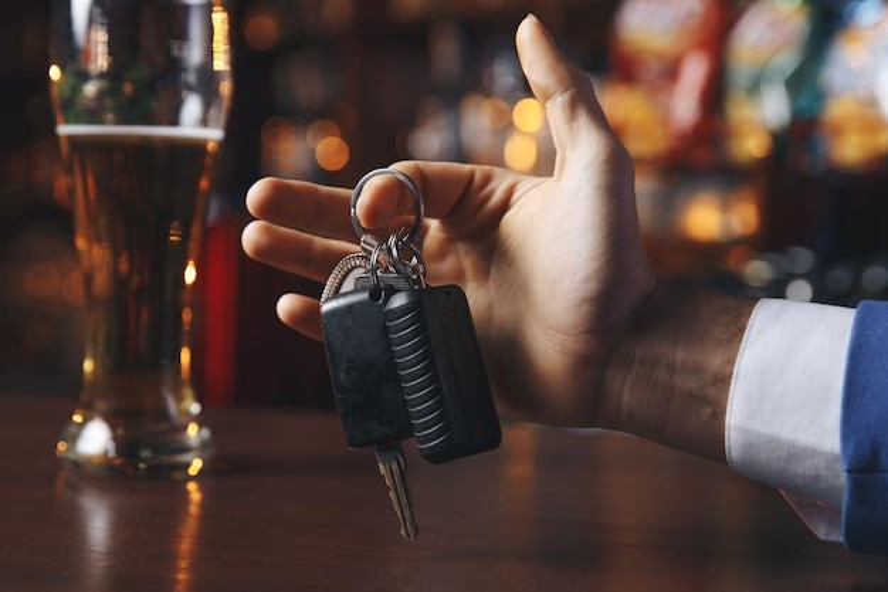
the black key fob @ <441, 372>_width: 3.3 cm
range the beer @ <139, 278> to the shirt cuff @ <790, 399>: 29.4 cm
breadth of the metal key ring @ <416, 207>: 2.9 cm
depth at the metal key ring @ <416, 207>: 74.4 cm
